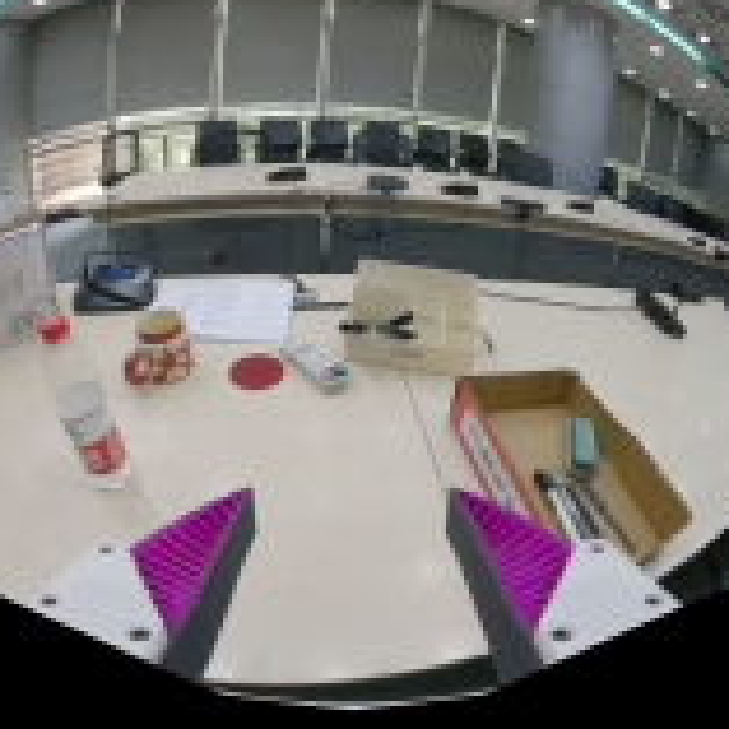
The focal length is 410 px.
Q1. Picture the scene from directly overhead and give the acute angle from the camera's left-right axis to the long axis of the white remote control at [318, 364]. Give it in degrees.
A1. 46

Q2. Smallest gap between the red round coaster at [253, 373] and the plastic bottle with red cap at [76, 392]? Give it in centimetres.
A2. 22.3

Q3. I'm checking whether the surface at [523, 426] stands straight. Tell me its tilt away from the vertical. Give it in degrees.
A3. 90

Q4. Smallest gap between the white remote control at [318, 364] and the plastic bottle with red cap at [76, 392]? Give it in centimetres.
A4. 29.3

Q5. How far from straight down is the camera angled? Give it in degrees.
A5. 54

